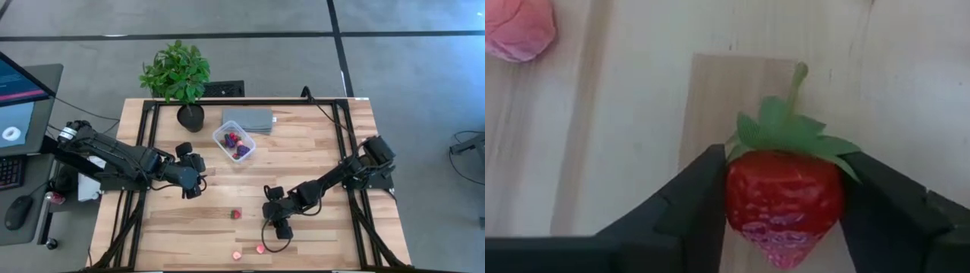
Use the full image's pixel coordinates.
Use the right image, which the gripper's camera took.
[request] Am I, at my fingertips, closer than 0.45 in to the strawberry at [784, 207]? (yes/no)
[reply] no
